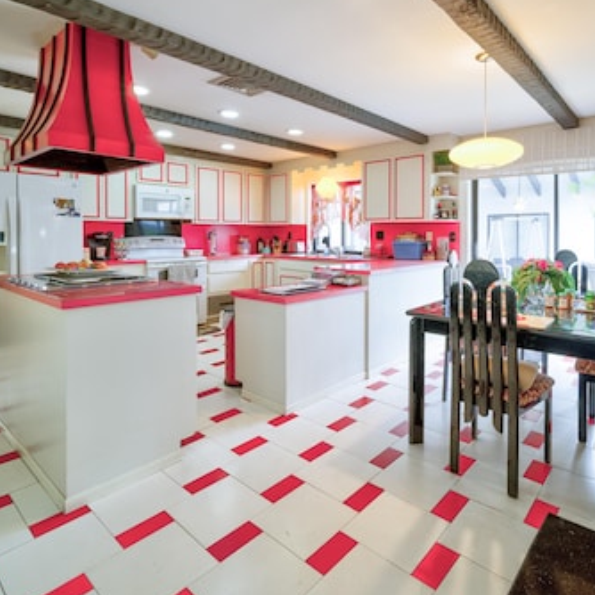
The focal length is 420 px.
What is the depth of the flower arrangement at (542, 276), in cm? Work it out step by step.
Edge pixels: (510, 283), (571, 275)
True size ≈ 37.9 cm
Size in the image = √((571 - 510)² + (283 - 275)²) = 62 px
Depth = focal length × true size / size in the image = 420 × 37.9 / 62 = 256.7 cm
